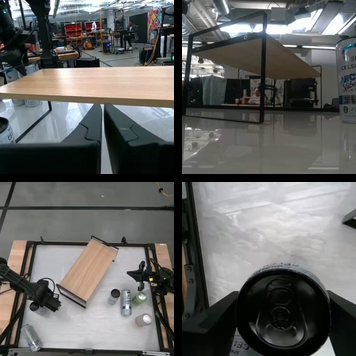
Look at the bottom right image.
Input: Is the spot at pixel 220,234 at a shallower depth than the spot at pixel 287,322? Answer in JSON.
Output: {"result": false}
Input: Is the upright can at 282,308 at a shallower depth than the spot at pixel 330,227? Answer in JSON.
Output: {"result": true}
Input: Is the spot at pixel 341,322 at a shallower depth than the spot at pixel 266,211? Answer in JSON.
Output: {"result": true}
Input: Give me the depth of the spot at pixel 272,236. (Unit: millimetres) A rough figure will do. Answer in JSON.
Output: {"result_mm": 233}
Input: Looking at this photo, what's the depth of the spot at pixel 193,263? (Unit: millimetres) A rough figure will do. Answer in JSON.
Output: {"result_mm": 242}
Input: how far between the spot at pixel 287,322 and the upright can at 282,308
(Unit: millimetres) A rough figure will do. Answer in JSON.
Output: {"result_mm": 8}
